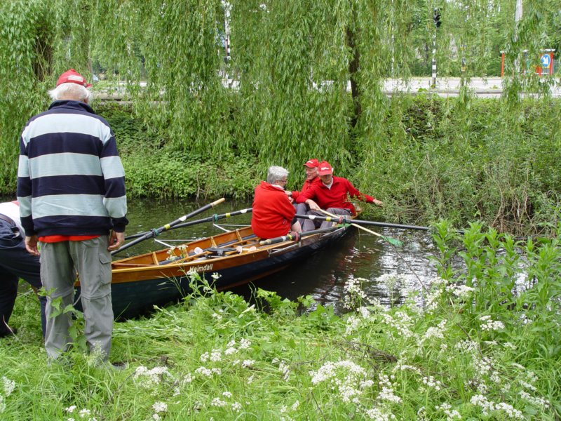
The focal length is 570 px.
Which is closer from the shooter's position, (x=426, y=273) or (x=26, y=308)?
(x=26, y=308)

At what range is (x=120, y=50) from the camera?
1041cm

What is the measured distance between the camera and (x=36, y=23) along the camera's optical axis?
11625 millimetres

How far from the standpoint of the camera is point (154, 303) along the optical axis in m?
5.51

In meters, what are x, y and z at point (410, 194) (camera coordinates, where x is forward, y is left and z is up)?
(9.30, -2.13, 0.26)

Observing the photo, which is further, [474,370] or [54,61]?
[54,61]

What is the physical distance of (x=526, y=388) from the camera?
3.11 meters

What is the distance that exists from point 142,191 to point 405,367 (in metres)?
10.5

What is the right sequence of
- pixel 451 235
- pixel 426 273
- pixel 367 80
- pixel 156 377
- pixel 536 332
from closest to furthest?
pixel 156 377 → pixel 536 332 → pixel 451 235 → pixel 426 273 → pixel 367 80

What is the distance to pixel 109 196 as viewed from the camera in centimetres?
328

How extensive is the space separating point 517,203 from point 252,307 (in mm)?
5072

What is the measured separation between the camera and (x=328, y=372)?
8.96 ft

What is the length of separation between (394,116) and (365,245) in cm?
223

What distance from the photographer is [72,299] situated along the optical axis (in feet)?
11.6

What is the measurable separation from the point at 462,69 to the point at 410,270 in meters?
2.84

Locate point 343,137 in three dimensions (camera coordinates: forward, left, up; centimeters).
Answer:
(976, -108, 125)

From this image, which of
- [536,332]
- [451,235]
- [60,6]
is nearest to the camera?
[536,332]

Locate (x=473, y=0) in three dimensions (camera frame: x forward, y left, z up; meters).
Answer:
(7.44, -2.53, 2.75)

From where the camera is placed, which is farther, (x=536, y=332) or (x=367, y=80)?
(x=367, y=80)

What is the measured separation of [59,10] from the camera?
10.8m

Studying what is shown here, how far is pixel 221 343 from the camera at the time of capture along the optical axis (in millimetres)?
4109

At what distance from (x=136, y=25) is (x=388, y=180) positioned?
17.1 feet

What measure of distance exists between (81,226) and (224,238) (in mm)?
4423
